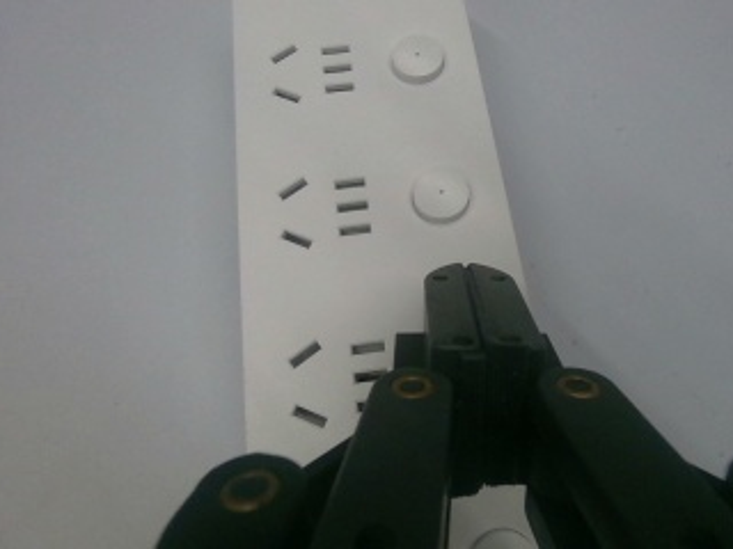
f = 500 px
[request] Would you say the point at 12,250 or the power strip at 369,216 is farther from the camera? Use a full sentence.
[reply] Between the power strip at 369,216 and the point at 12,250, the one that lies farther from the camera is the point at 12,250.
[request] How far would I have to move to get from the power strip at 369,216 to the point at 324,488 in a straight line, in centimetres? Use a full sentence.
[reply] The power strip at 369,216 and the point at 324,488 sit about 7.2 centimetres from each other.
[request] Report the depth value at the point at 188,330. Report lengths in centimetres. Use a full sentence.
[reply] Measured from the camera, the point at 188,330 is 14.9 centimetres away.
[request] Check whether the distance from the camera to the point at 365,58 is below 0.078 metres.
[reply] No
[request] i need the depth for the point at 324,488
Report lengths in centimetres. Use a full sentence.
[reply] The point at 324,488 is at a depth of 6.2 centimetres.
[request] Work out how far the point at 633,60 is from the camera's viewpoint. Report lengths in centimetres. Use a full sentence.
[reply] Along the camera's viewing axis, the point at 633,60 is 16.7 centimetres out.
